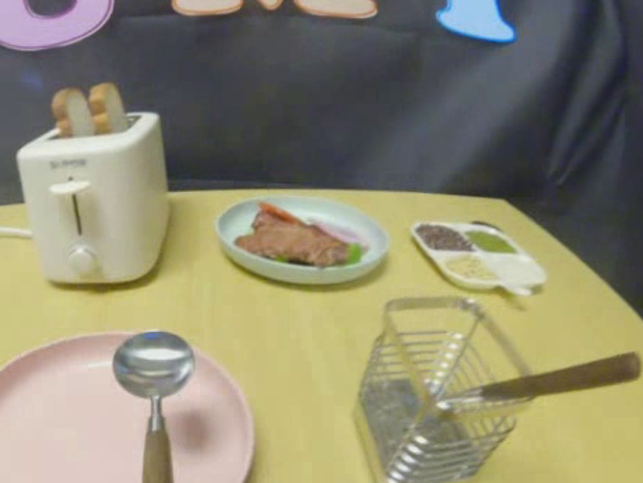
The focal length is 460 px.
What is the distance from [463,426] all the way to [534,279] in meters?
0.388

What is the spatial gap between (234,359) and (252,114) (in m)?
0.537

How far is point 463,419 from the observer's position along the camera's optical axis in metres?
0.220

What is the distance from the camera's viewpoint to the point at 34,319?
373mm

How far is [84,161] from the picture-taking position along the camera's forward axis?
37.4 cm

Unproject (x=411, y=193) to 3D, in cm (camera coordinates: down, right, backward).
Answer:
(-10.5, 17.3, -84.7)

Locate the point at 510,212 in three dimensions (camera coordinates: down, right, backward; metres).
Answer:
(-0.082, 0.371, -0.830)

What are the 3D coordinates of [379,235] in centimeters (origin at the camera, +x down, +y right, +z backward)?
(-1.0, 7.3, -57.2)

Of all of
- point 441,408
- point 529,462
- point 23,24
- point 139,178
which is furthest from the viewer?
point 23,24

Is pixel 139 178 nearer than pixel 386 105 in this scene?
Yes

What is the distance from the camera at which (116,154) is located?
15.18 inches

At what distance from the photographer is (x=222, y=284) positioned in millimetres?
476

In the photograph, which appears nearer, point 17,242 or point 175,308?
point 175,308

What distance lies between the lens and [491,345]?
0.994 ft

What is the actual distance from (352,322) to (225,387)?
0.574 feet

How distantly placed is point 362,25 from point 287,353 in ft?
2.142

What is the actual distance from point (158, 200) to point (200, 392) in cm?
29.9

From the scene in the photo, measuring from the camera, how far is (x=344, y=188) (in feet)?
2.780

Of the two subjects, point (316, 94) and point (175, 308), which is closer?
point (175, 308)

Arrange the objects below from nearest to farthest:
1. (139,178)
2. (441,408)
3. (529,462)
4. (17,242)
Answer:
(441,408)
(529,462)
(139,178)
(17,242)

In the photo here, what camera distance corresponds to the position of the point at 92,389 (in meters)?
0.295

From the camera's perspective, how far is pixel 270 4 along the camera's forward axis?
679 millimetres

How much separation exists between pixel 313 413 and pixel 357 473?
6.6 centimetres
